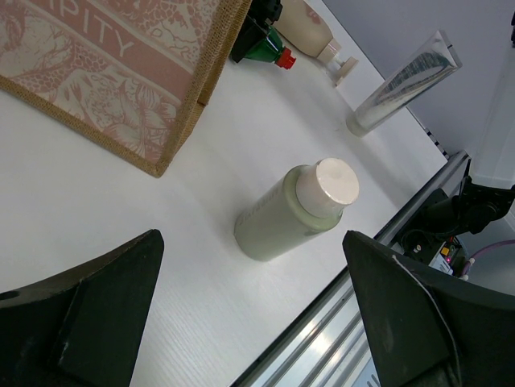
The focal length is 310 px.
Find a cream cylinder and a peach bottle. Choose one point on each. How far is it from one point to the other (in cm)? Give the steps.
Cream cylinder: pixel (294, 214), depth: about 28.2 cm
Peach bottle: pixel (311, 24), depth: about 56.5 cm
Offset across the image: about 33.3 cm
Depth offset = 56.5 - 28.2 = 28.3 cm
Distance = sqrt(offset across the image^2 + depth offset^2) = sqrt(33.3^2 + 28.3^2) = 43.7 cm
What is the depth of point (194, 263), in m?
0.345
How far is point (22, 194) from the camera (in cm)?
29.6
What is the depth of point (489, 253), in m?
0.623
